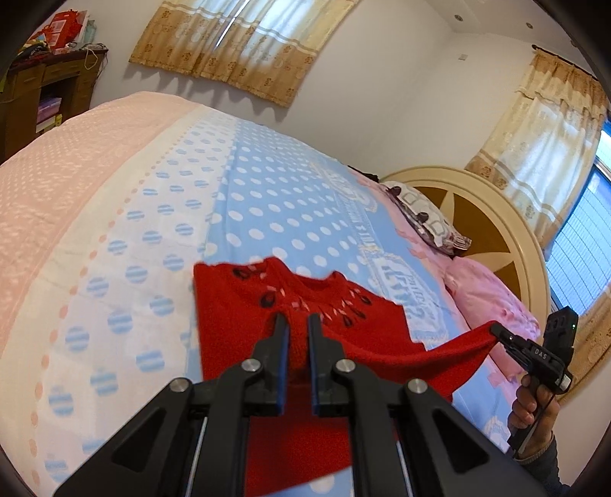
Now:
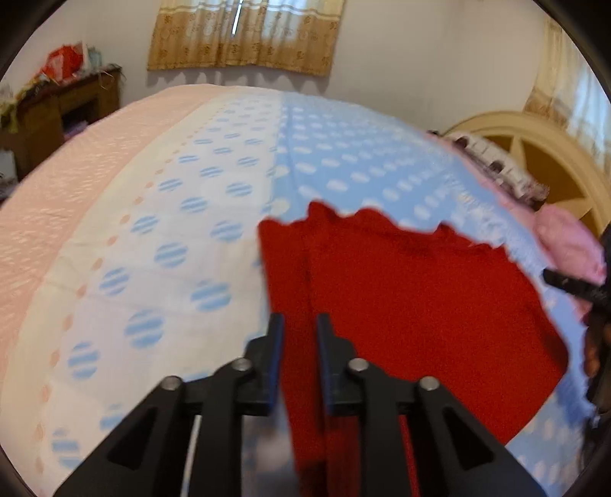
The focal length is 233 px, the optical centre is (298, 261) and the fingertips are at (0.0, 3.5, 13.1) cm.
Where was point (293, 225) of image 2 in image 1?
[218, 266]
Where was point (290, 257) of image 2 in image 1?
[213, 289]
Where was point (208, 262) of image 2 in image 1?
[160, 283]
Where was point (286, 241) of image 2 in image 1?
[211, 277]
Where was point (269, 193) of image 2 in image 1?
[204, 236]
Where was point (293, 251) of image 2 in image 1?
[216, 285]
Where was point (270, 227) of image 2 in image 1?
[201, 268]
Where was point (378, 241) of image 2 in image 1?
[278, 285]
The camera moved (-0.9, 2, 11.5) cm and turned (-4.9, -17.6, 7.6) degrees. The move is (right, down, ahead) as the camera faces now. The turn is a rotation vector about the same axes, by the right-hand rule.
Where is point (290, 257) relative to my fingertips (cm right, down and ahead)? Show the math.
Match in image 1: (213, 289)
Lens distortion: too large to triangulate
Depth ≈ 17.0 cm
Right of the camera = (x − centre x) × depth / focal length = (290 − 298) × 17.0 / 233 = -0.6 cm
Down from the camera = (y − centre y) × depth / focal length = (257 − 261) × 17.0 / 233 = -0.3 cm
Offset = (right, down, depth) − fingertips = (-0.6, -0.3, 17.0) − (0.0, 3.5, 13.1) = (-0.6, -3.8, 3.9) cm
Would closing now pinch that exact spot? no
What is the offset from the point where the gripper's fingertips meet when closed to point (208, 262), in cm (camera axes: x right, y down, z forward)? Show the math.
Match in image 1: (160, 283)
Lens distortion: too large to triangulate
Depth ≈ 18.4 cm
Right of the camera ≈ -7.5 cm
Down from the camera ≈ 0.2 cm
Offset = (right, down, depth) − fingertips = (-7.5, 0.2, 18.4) − (0.0, 3.5, 13.1) = (-7.5, -3.3, 5.3) cm
Would closing now pinch that exact spot? no
